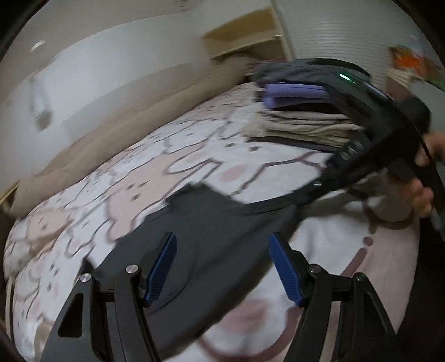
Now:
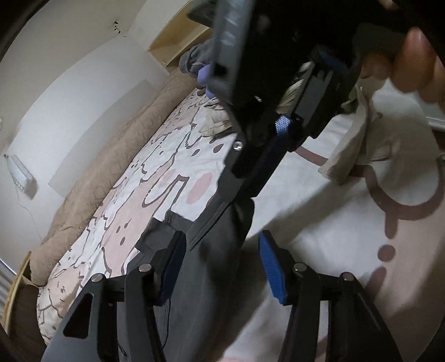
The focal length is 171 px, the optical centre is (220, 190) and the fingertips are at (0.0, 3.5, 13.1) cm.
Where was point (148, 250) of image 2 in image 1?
[179, 208]
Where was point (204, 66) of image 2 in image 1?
[275, 83]
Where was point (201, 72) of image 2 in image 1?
[271, 87]
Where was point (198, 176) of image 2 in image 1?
[233, 164]
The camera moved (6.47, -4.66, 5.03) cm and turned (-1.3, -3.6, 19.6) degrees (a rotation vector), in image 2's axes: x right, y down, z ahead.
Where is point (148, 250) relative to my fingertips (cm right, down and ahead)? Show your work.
In image 1: (179, 208)
Lens distortion: too large to triangulate
Depth by eye: about 22.7 cm
Right of the camera: about -10.7 cm
Down from the camera: about 8.9 cm
From the fingertips = (right, down, depth) - fingertips = (-10.7, 8.9, 22.7) - (0.0, 3.5, 13.1) = (-10.7, 5.4, 9.6) cm
Between the fingers? no
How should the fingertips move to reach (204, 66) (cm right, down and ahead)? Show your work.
In image 1: (275, 83)
Lens distortion: too large to triangulate
Depth by eye: about 19.8 cm
Right of the camera: about -2.4 cm
Down from the camera: about -17.8 cm
From the fingertips = (right, down, depth) - fingertips = (-2.4, -17.8, 19.8) - (0.0, 3.5, 13.1) = (-2.4, -21.3, 6.7) cm
Between the fingers? no
